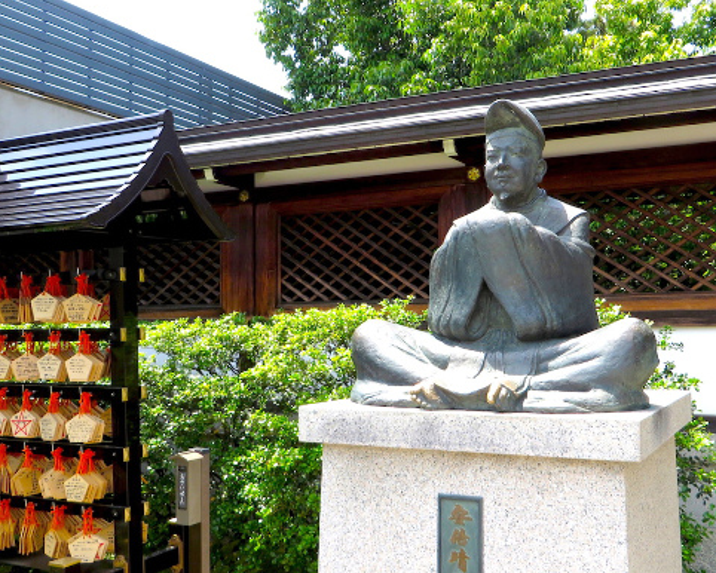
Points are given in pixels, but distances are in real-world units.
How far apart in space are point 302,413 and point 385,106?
4.53m

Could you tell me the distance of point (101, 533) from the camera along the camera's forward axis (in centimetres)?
475

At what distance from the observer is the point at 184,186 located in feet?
15.4

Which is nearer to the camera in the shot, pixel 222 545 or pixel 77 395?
pixel 77 395

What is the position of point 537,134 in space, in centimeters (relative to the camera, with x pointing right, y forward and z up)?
(98, 419, 84)

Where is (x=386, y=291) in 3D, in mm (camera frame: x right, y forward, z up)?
(301, 7896, -54)

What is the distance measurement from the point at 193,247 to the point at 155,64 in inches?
295

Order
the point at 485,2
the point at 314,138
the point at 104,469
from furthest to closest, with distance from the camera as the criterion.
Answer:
the point at 485,2 → the point at 314,138 → the point at 104,469

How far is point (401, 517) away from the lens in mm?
3682

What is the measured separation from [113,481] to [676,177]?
5.07 m

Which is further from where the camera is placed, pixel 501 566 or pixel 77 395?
pixel 77 395

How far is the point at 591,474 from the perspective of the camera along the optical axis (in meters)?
3.35

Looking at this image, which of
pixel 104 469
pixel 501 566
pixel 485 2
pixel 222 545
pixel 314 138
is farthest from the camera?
pixel 485 2

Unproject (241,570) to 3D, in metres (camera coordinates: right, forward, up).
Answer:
(-0.88, 5.73, -2.16)

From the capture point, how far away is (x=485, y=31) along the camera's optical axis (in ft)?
46.9

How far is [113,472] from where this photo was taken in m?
4.70

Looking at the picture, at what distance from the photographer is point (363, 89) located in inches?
645

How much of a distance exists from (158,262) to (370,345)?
5.68 metres

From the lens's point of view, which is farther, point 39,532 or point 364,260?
point 364,260

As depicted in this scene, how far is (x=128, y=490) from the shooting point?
4622 millimetres

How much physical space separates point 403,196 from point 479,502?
14.8 feet

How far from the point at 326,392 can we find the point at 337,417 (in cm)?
209

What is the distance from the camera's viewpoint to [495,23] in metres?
14.3
